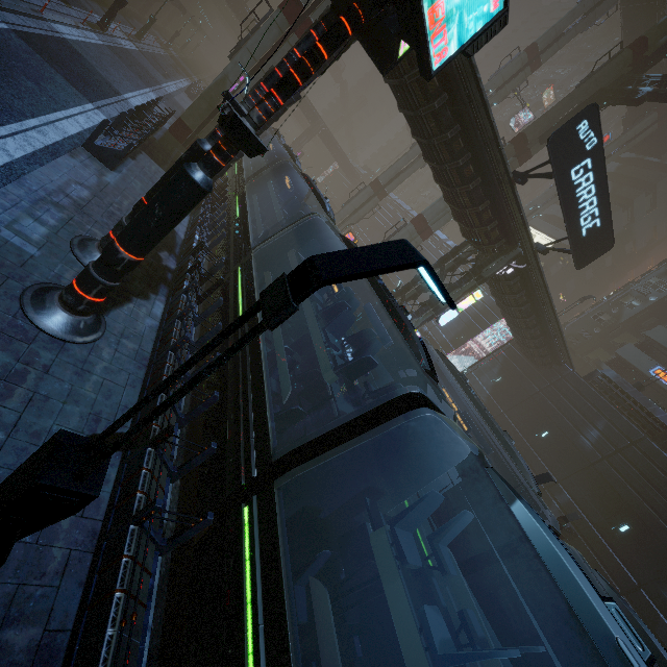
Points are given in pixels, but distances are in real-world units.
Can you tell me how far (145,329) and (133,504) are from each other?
4.58 meters

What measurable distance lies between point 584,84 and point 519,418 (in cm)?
2472

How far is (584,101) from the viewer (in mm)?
24047

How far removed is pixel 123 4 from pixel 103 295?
27419 mm

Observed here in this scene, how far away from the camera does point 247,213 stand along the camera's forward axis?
14719mm

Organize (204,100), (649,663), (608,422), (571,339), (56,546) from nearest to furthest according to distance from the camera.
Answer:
(649,663) → (56,546) → (204,100) → (608,422) → (571,339)

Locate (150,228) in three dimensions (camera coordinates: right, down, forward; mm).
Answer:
(-3145, -1801, 5734)

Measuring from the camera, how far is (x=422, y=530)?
32.1ft

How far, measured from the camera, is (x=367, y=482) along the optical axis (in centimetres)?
568

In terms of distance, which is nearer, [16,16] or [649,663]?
[649,663]

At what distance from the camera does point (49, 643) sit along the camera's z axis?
3760mm

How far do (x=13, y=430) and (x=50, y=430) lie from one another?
0.45 metres

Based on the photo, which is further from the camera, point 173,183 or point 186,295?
point 186,295

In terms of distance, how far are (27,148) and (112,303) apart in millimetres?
5102

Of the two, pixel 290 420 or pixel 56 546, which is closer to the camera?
pixel 56 546

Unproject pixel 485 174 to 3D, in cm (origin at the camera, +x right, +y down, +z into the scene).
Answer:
(696, -729, 1530)

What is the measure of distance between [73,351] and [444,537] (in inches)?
283

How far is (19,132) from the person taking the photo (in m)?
8.81

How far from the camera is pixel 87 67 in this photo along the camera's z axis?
52.0 ft

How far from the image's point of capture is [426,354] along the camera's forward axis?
6.42m

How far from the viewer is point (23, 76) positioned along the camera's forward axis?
10703 millimetres

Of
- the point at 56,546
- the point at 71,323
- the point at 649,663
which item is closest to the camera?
the point at 649,663

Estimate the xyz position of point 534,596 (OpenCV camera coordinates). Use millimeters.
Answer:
(5386, 7065, 8953)
